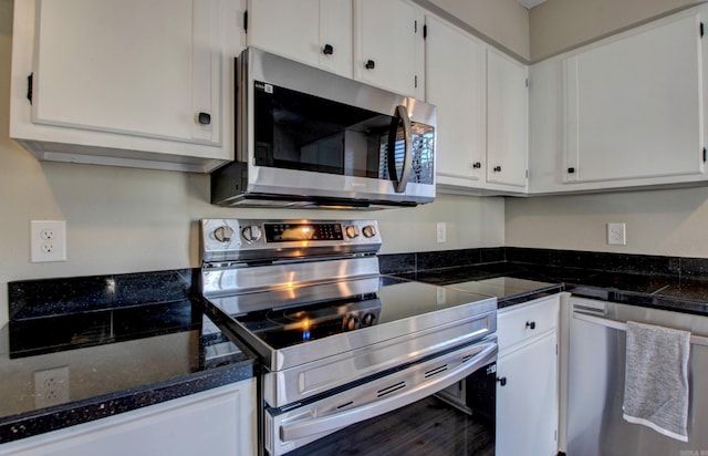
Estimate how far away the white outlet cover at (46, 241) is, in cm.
98.3
